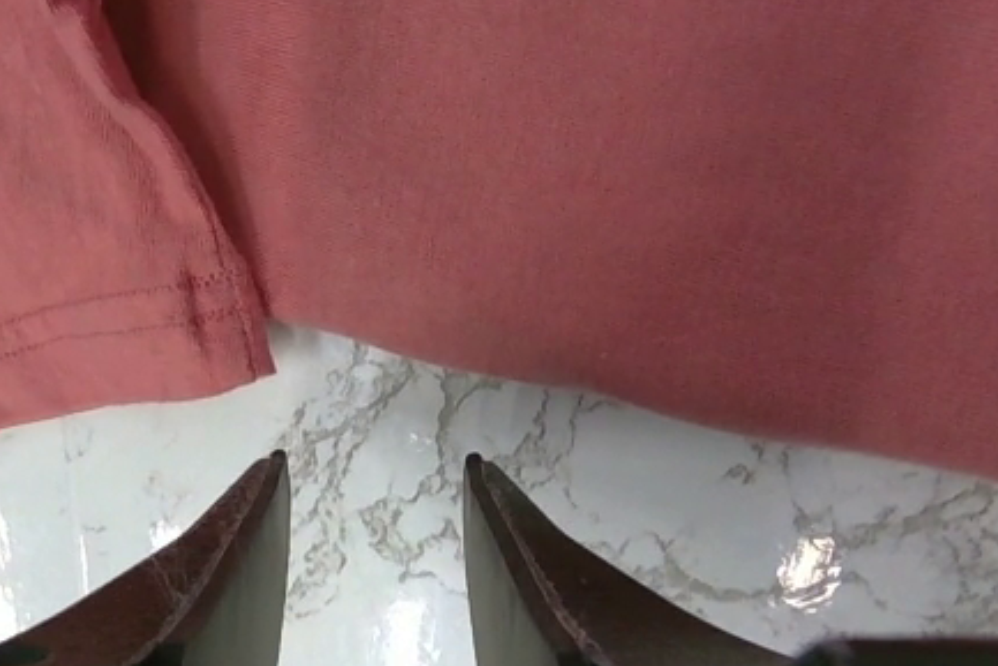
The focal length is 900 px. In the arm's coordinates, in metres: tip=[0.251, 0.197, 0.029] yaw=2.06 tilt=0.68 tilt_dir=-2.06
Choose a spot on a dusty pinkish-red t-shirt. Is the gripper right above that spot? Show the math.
Dusty pinkish-red t-shirt: pixel (704, 111)
Where the gripper would land: (415, 442)
Offset right in the image: about 0.045 m
Offset up in the image: about 0.059 m
Image right, in the arm's axes = (cos(yaw), sin(yaw)) = (cos(2.06), sin(2.06)) = (-0.470, 0.883)
Image up, in the arm's axes = (-sin(yaw), cos(yaw)) = (-0.883, -0.470)
Move = offset right * image right + offset up * image up = 0.045 * (-0.470, 0.883) + 0.059 * (-0.883, -0.470) = (-0.073, 0.012) m
Target = tip + move = (0.251, 0.197) + (-0.073, 0.012) = (0.178, 0.209) m
Length of the move = sqrt((-0.073)^2 + 0.012^2) = 0.074 m
Lined up (within 0.02 m)? 0.074 >= 0.02, so no
